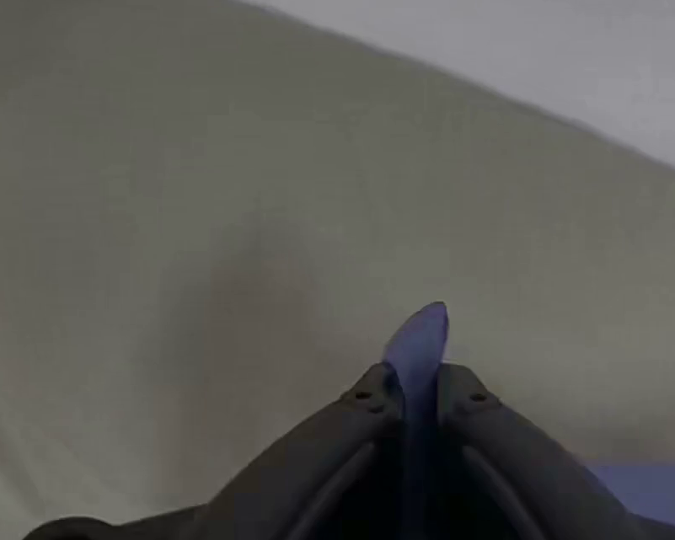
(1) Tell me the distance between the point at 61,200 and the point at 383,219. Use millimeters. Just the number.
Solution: 334
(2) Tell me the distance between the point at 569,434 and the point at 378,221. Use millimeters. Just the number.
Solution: 292
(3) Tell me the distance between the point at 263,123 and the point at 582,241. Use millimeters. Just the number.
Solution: 445
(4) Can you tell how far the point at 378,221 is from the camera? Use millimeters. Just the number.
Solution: 513
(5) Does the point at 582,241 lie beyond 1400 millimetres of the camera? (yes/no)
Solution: No
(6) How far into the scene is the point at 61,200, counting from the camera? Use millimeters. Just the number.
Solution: 416
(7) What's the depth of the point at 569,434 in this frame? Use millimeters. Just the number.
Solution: 401
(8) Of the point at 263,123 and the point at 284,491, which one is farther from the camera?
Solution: point at 263,123
